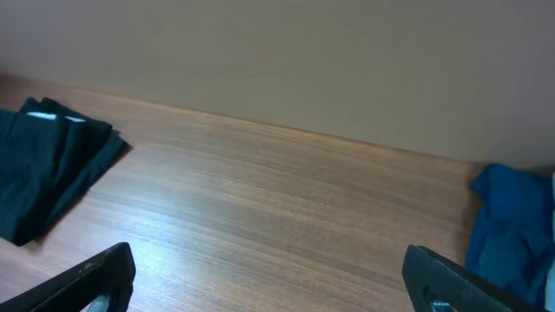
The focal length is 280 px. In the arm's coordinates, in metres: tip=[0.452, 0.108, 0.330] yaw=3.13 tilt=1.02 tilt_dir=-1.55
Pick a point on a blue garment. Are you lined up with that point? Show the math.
Blue garment: pixel (512, 247)
Where the gripper would land if lowered straight down: below the picture
Error right in the picture ≈ 0.290 m
Error up in the picture ≈ 0.080 m
Picture right, in the arm's axes = (cos(yaw), sin(yaw)) = (cos(3.13), sin(3.13)) = (-1.000, 0.012)
Picture up, in the arm's axes = (-sin(yaw), cos(yaw)) = (-0.012, -1.000)
Move = error right * picture right + error up * picture up = 0.290 * (-1.000, 0.012) + 0.080 * (-0.012, -1.000) = (-0.291, -0.077) m
Target = tip + move = (0.452, 0.108) + (-0.291, -0.077) = (0.161, 0.031) m
Distance to move = sqrt((-0.291)^2 + (-0.077)^2) = 0.301 m
Lined up (within 0.02 m)? 0.301 >= 0.02, so no
